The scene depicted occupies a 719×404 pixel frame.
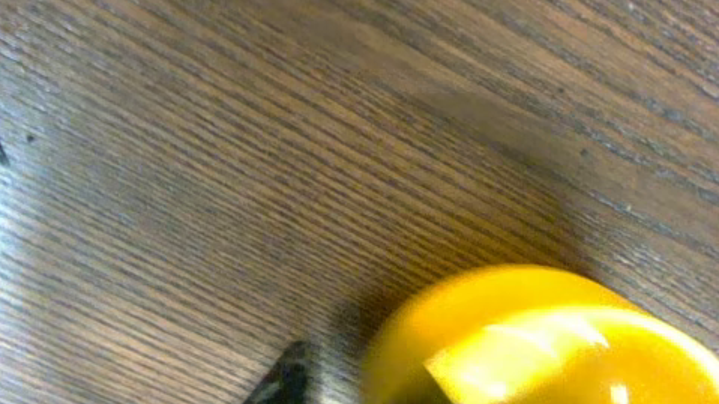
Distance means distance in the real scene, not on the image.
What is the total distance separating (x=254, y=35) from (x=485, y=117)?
4.7 centimetres

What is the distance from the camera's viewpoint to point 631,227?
0.336 ft

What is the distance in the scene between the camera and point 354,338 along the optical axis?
4.06 inches

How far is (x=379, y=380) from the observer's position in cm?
9.8

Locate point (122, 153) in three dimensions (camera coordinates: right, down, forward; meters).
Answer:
(-0.045, -0.009, 0.092)

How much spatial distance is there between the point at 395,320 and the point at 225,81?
0.059m

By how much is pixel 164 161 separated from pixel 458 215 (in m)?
0.059

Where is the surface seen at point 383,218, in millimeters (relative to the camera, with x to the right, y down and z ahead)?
(5, 3, 98)

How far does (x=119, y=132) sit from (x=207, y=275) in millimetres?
32

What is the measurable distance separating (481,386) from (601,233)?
0.133 feet

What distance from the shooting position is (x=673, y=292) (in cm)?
10.6

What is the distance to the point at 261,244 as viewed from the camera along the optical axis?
0.098 meters

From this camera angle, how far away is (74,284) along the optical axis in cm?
9.7

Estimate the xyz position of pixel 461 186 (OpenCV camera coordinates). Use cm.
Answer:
(2.0, -0.3, 9.8)

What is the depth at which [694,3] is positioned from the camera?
93 mm

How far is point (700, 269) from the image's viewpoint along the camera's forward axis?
10.6cm

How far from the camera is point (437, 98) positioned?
0.094m

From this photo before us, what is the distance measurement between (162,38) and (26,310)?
0.061 meters
